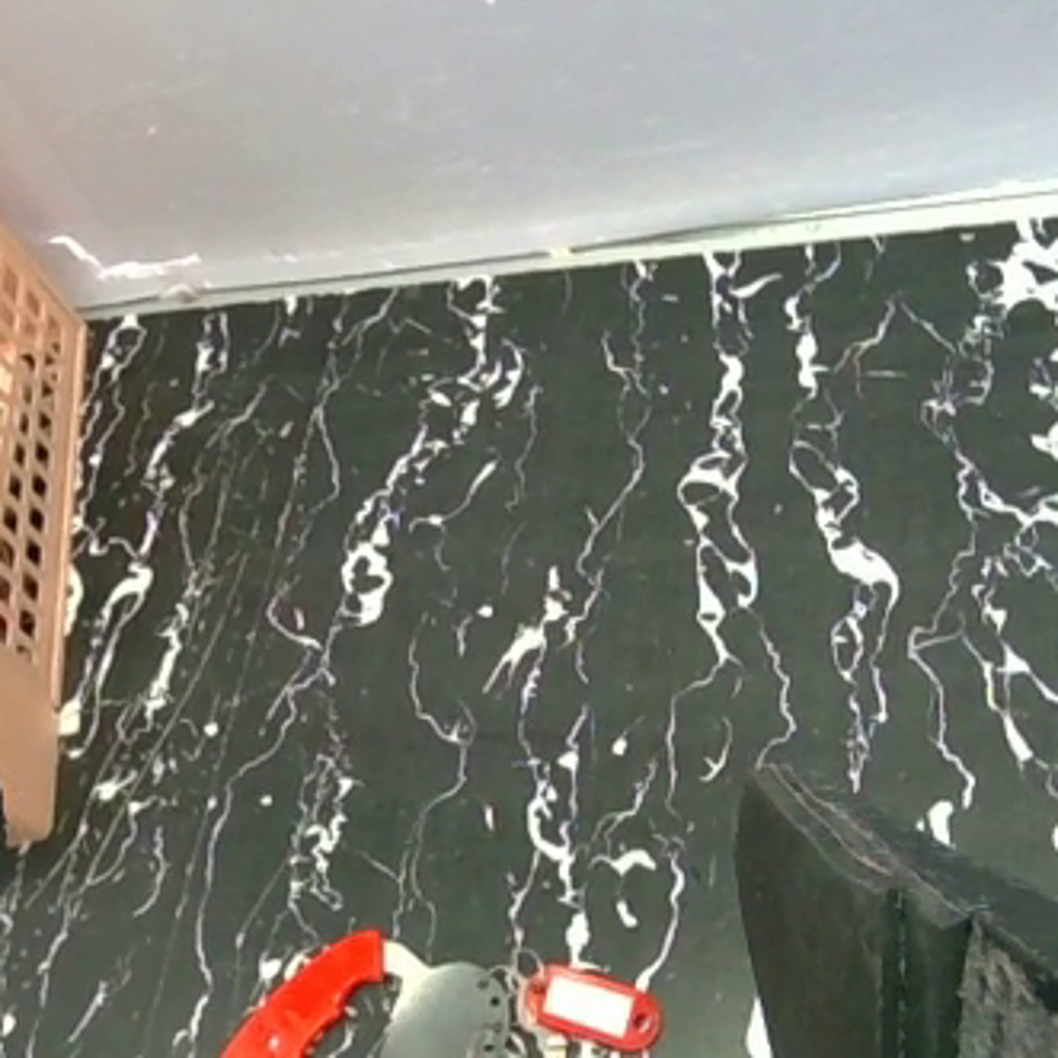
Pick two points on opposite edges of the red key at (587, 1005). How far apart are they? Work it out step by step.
Physical span ≈ 5.0 cm
Edges: (529, 986), (659, 1029)
Apparent span = √((659 − 529)² + (1029 − 986)²) = 137 px
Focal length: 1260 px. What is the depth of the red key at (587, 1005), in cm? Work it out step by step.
Depth = focal length × physical span ÷ apparent span = 1260 × 5.0 ÷ 137 = 46.0 cm
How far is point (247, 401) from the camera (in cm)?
66.4
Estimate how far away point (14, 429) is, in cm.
63.8
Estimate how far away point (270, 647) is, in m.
0.586
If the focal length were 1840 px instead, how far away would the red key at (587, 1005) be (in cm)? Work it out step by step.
Depth = focal length × physical span ÷ apparent span = 1840 × 5.0 ÷ 137 = 67.2 cm
